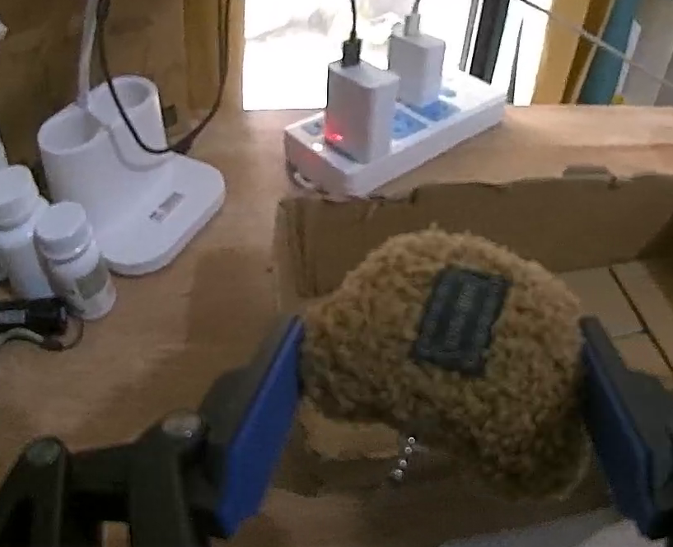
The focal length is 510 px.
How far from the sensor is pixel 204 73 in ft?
1.307

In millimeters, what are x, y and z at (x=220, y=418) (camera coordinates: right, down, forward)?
(-21, 26, 86)

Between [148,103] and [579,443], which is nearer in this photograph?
[579,443]

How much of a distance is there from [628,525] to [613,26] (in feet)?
3.632

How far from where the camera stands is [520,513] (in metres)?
0.196

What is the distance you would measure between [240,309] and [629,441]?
0.749 feet

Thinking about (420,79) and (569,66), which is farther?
(569,66)

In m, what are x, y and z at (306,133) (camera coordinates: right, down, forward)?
(-0.022, -0.097, 0.346)

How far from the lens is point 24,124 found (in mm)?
287

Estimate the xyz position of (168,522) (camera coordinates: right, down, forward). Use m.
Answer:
(-0.025, 0.035, 0.063)

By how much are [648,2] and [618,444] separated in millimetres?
1304

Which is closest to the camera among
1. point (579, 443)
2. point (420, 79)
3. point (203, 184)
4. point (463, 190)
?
point (579, 443)

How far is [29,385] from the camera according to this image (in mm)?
231

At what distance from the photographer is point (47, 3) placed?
0.242 metres

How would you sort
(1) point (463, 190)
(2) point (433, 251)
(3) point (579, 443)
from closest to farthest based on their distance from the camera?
(3) point (579, 443), (2) point (433, 251), (1) point (463, 190)

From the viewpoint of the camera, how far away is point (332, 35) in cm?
186.3

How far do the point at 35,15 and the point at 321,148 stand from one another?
21.6 centimetres

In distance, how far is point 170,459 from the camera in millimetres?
75

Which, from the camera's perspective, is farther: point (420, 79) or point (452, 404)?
point (420, 79)

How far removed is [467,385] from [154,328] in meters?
0.207

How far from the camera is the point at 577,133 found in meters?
0.407

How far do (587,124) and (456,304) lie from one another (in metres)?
0.402

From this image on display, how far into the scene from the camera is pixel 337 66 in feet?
0.988
